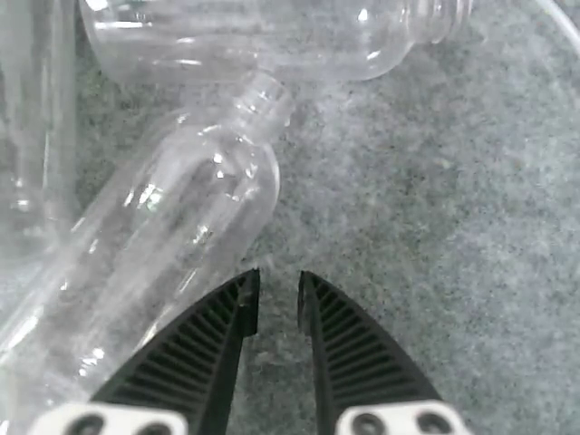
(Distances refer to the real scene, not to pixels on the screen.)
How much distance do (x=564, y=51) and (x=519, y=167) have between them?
48mm

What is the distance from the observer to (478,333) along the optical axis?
5.53 inches

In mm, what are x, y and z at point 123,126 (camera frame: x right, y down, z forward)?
(-59, -31, 138)

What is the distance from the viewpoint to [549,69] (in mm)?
150

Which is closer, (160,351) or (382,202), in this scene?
(160,351)

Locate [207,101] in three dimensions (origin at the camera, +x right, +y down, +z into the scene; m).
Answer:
(-0.031, -0.040, 0.141)

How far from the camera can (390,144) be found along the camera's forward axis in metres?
0.14

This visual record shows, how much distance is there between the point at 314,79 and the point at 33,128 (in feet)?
0.31

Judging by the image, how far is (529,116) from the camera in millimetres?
148

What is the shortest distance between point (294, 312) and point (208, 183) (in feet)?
0.17

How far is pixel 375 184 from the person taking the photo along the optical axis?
5.60 inches

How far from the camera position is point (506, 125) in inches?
5.80

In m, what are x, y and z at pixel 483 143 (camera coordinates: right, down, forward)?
(0.066, -0.027, 0.146)

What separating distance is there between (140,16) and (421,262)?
0.421ft

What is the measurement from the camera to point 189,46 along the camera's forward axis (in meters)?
0.14

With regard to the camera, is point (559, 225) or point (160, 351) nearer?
point (160, 351)

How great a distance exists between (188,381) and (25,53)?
0.410 feet

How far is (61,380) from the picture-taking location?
0.12 meters

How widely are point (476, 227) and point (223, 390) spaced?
4.00 inches

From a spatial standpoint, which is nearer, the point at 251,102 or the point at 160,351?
the point at 160,351

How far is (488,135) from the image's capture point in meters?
0.15
